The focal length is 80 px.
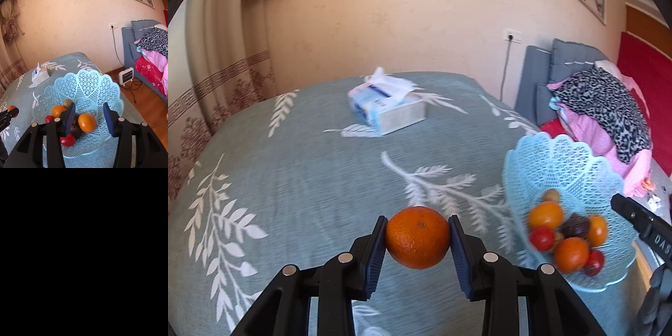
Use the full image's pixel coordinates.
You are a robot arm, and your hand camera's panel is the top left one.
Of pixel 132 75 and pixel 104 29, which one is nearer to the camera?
pixel 104 29

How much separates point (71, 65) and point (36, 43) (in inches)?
35.43

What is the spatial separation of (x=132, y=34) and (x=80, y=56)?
3.998 feet

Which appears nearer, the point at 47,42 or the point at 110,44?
the point at 47,42

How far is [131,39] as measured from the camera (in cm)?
103.3

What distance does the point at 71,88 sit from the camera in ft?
0.791

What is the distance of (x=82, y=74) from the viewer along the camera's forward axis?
0.228m

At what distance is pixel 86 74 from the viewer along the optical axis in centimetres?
22.1

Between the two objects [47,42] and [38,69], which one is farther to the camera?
[47,42]

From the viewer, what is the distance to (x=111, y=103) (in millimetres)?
152

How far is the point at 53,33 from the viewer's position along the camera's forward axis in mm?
885

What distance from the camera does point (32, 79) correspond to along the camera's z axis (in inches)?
13.25

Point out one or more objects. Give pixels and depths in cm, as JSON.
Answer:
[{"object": "basket", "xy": [89, 84], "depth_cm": 22.2}, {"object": "brown kiwi", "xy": [67, 103], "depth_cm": 19.4}, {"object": "small heater", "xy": [126, 76], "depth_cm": 112.8}]

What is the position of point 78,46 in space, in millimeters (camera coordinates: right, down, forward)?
(-94, -544, 1084)

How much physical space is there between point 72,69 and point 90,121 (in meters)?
0.294

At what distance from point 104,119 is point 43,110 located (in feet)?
0.525

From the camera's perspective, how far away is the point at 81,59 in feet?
1.465

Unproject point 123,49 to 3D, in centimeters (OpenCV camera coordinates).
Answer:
(73.6, -65.7, 126.2)
